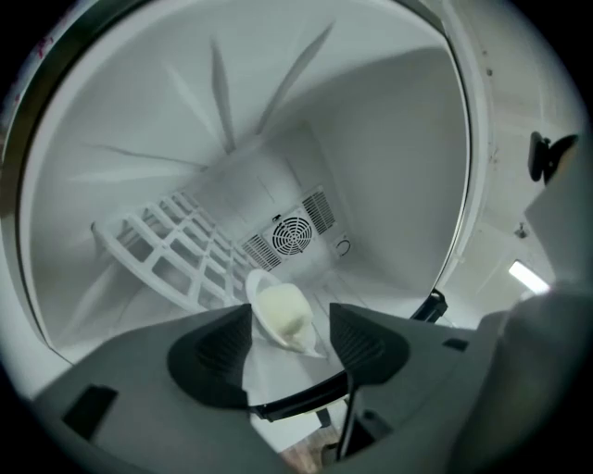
the white grid rack located at (176,255) further than 6 cm from cam
Answer:
yep
Of the round fan vent located at (293,233) and point (309,291), which lies nearer to the camera?
Answer:
the round fan vent located at (293,233)
What distance separates point (235,155) from the camera? (Unit: cm)
Answer:
17.6 cm
Straight-line distance, the white grid rack located at (176,255) to point (250,184)? (Unit: cm)
Answer:
15.7 cm
Give the depth of point (304,170) relative to the camera. (Unit: cm)
Answer:
22.9 cm
